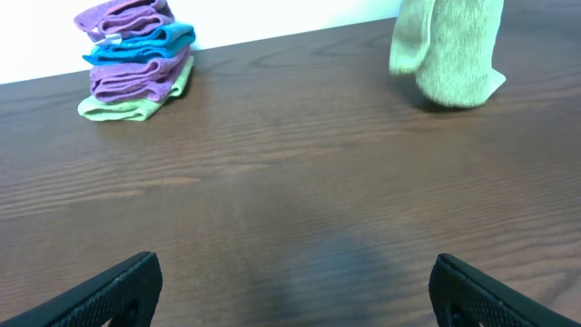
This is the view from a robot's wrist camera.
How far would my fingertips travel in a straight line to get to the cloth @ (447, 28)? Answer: approx 12.7 inches
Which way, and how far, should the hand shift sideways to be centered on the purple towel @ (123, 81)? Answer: I'd say 9.1 inches to the left.
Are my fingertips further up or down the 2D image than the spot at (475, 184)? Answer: In the 2D image, the fingertips appear further down.
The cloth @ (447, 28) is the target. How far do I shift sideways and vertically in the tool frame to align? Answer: Go 6.4 inches to the right and 2.6 inches up.
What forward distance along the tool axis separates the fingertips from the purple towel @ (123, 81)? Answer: 13.3 inches forward.
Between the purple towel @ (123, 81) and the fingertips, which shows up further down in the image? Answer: In the image, the fingertips appear further down.
